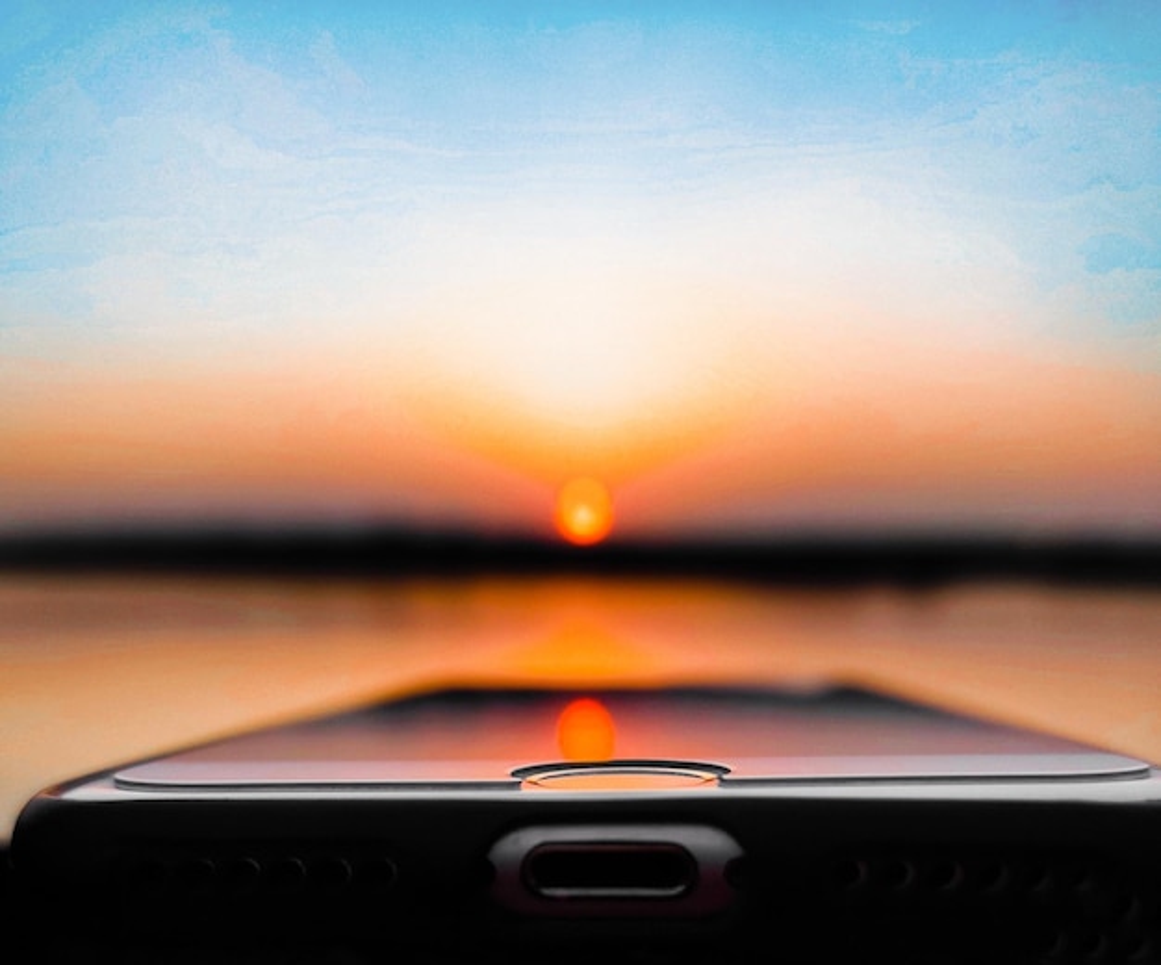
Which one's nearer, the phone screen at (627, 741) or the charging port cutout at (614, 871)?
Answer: The charging port cutout.
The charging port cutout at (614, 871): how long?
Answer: About 1.3 cm.
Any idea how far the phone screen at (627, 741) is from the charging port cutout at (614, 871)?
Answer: About 2.2 cm.
